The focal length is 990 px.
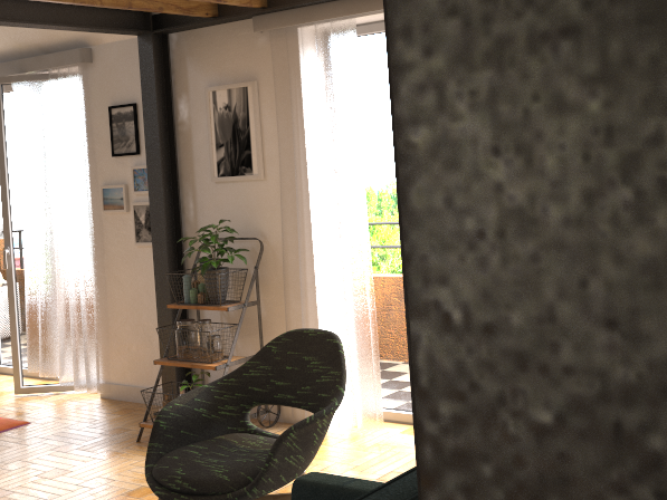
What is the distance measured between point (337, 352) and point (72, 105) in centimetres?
365

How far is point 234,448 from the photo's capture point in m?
3.81

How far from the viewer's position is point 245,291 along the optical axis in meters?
5.98

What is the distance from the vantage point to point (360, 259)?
17.7ft

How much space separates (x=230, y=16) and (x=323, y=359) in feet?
8.14

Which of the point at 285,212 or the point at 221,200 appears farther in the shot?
the point at 221,200

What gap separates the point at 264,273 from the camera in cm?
587

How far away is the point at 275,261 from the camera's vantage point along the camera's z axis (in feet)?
19.0

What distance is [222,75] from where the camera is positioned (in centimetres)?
589

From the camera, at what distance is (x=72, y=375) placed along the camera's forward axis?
23.0ft

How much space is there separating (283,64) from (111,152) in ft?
5.35

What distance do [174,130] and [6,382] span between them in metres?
2.75

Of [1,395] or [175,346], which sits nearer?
[175,346]

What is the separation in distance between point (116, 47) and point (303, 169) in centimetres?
178

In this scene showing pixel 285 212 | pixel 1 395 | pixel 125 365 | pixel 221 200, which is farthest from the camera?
pixel 1 395

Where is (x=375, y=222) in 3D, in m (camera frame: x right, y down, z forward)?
(0.24, -0.16, 5.61)

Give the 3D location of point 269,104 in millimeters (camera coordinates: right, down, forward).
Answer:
(-370, -842, 5692)

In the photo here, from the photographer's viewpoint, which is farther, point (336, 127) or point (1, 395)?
point (1, 395)

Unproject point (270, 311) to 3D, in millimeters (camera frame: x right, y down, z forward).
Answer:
(-364, 357, 5869)

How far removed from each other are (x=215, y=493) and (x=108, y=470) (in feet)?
6.35

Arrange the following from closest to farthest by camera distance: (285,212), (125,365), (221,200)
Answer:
(285,212)
(221,200)
(125,365)

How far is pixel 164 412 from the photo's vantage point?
3942 millimetres

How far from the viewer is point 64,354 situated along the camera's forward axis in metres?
6.97
